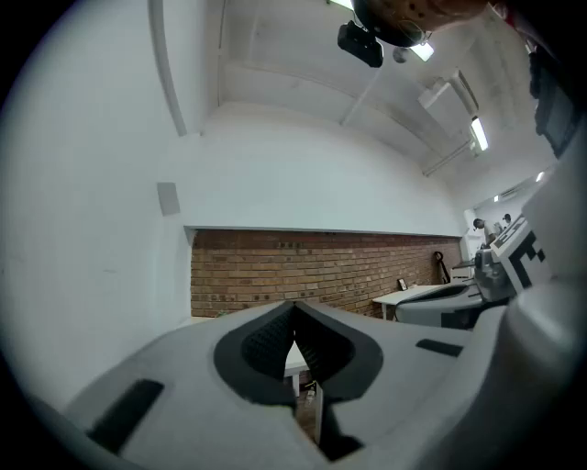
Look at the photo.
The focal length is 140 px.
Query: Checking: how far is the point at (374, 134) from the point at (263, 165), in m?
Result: 2.274 m
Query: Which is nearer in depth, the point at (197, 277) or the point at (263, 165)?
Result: the point at (197, 277)
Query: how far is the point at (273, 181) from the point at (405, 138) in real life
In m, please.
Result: 2.959 m
